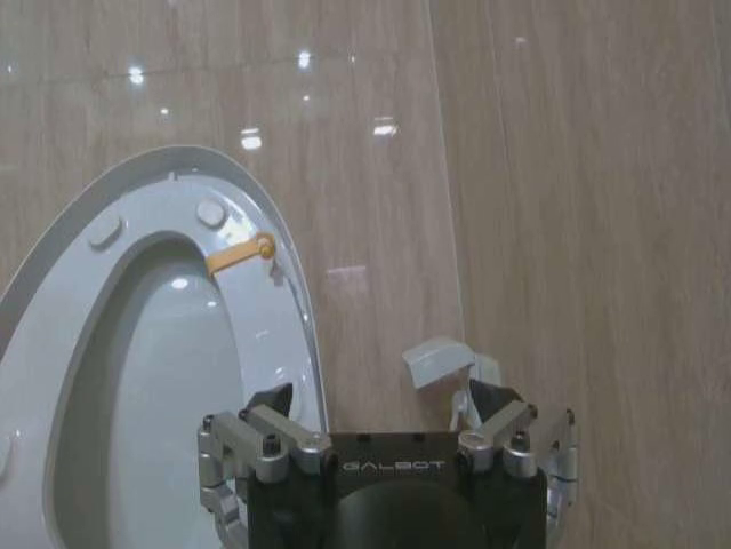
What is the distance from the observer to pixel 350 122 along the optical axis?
0.81 metres

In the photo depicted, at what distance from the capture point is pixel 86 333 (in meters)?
0.45

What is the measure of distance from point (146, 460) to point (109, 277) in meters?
0.18

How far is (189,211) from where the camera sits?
489 millimetres

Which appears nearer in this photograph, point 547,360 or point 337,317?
point 547,360

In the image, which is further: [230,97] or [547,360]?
[230,97]

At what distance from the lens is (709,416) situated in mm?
290

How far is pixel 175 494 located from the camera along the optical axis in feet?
1.50

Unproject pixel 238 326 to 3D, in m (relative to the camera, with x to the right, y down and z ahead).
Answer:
(-0.155, 0.039, 0.439)

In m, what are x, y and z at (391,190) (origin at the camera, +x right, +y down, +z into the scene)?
(0.049, -0.151, 0.820)

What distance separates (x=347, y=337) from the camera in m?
0.80

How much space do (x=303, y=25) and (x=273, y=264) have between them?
20.58 inches

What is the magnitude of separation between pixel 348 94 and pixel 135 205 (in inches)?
18.77

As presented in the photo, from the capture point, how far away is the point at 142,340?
1.602 feet

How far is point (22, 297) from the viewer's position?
0.45 meters

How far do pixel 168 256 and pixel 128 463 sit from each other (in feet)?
0.66

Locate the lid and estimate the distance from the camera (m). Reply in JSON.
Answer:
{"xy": [170, 172], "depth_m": 0.538}

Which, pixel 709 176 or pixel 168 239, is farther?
pixel 168 239
